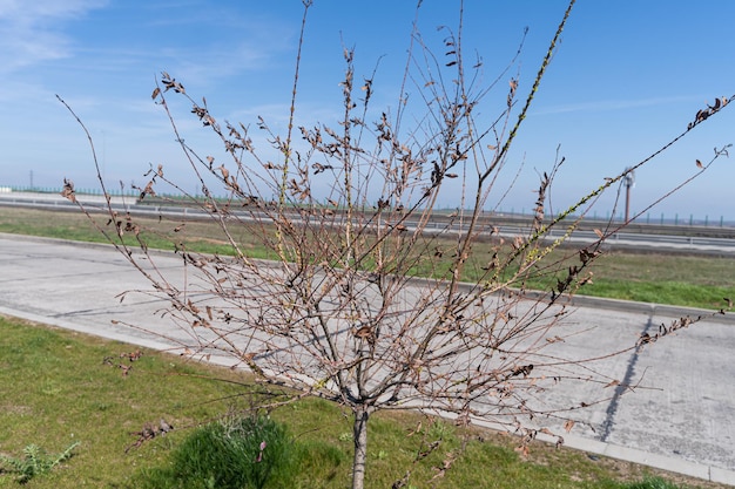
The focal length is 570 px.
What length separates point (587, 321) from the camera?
33.5 ft

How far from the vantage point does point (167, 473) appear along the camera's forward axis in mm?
3744

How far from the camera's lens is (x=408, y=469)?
13.7 ft

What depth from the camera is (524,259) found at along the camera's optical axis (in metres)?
2.54

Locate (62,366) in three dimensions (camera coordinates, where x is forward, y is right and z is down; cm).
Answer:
(631, -337, 135)

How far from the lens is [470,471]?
4223 mm

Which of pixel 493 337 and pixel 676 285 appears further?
pixel 676 285

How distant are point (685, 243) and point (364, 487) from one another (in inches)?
1186

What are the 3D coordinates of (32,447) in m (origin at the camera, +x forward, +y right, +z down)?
(4.03, -2.37, 1.44)

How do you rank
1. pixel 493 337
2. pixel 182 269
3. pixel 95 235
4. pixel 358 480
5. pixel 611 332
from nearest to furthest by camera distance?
pixel 493 337, pixel 358 480, pixel 611 332, pixel 182 269, pixel 95 235

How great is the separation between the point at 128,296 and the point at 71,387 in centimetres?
562

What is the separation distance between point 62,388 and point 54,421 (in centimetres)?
85

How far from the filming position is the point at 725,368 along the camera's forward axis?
7535 mm

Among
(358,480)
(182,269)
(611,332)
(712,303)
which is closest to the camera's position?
(358,480)

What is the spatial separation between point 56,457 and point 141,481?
0.84 metres

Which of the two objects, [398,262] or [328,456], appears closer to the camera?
[398,262]

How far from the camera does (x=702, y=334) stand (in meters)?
9.78

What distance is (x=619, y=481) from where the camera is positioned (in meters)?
4.15

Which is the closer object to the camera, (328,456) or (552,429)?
(328,456)

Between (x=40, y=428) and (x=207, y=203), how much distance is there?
320cm

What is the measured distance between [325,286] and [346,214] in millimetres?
585

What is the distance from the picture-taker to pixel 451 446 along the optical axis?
4648 mm

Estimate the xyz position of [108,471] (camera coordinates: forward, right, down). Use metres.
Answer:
(4.04, -1.83, 1.61)
